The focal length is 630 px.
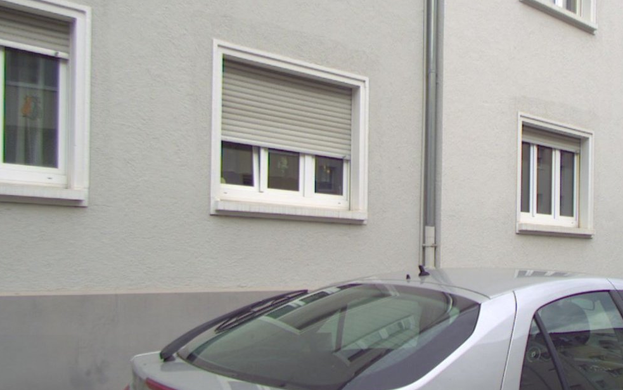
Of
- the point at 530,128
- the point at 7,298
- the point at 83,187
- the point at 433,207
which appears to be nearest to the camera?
the point at 7,298

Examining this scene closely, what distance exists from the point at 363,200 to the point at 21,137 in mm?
3361

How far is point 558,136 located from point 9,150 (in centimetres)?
706

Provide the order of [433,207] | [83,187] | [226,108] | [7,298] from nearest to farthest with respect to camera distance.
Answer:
[7,298]
[83,187]
[226,108]
[433,207]

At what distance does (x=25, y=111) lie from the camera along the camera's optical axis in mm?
5832

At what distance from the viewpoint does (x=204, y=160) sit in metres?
6.20

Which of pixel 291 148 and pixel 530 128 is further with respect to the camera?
pixel 530 128

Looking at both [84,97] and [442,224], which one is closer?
[84,97]

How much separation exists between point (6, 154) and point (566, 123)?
7093 millimetres

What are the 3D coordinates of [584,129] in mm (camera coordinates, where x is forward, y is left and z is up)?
(9271, -4167, 984)

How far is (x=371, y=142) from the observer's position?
727cm

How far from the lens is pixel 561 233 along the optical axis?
28.8ft

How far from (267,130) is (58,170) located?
1.99 m

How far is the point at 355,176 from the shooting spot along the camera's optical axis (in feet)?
23.8

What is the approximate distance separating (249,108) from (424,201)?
2411mm

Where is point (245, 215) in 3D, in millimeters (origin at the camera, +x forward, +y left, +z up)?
(6402, 624, -210)

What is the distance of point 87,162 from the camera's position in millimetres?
5660

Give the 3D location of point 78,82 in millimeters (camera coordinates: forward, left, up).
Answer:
(5713, 1901, 879)

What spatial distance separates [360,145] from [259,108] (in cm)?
121

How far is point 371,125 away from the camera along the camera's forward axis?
287 inches

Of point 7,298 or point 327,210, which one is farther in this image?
point 327,210

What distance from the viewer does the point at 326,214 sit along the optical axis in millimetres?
6830

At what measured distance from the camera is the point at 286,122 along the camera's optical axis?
688 centimetres
